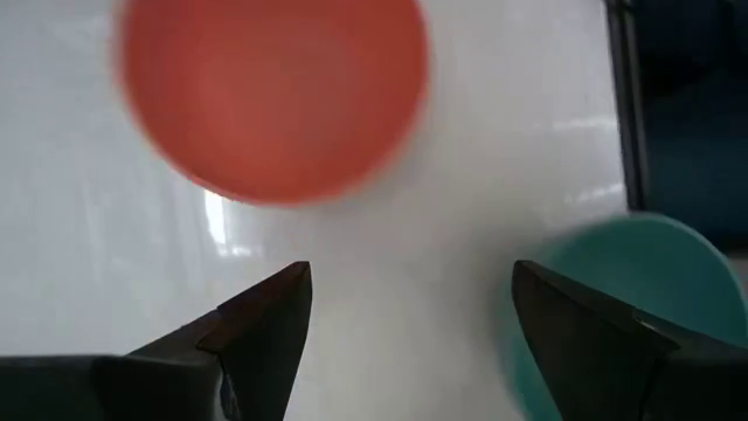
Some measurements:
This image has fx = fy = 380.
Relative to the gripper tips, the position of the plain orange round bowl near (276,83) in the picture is higher.
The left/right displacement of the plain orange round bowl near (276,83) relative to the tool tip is 79 mm left.
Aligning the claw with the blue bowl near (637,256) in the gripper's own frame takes 168 mm right and 60 mm down.
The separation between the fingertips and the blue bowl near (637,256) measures 224 mm.
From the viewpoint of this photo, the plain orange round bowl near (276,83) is 257 mm away.
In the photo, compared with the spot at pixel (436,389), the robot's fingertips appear higher.
